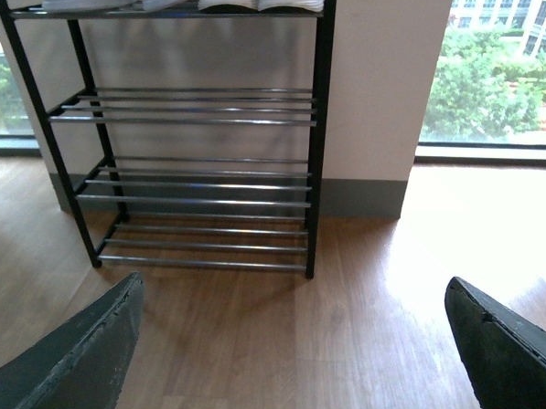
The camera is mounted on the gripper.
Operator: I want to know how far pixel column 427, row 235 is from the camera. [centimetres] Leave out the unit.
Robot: 93.6
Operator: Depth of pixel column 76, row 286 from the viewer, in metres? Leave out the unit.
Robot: 0.774
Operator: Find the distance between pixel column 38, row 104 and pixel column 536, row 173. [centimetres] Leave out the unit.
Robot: 142.9
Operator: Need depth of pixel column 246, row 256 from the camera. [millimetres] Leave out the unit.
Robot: 864
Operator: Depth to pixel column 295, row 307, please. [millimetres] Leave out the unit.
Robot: 736
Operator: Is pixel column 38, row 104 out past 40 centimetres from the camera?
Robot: Yes
